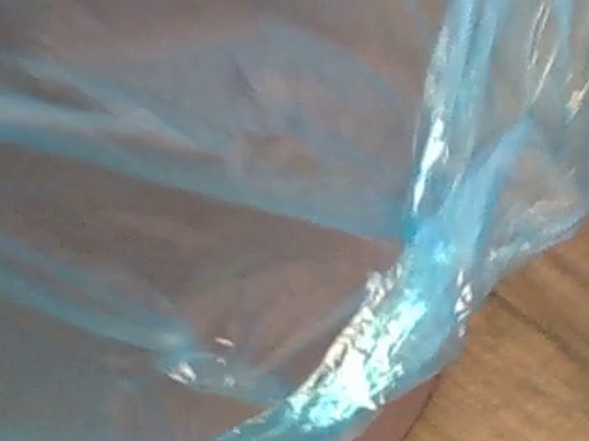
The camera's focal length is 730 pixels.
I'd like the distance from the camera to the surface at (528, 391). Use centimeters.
25.1 cm, roughly.

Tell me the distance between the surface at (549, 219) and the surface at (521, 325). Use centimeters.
Around 4.1 cm, point to point.

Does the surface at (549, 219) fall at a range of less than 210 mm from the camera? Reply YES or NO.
NO

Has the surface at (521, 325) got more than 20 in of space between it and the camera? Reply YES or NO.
NO

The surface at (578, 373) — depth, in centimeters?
I'd estimate 24.7 cm.

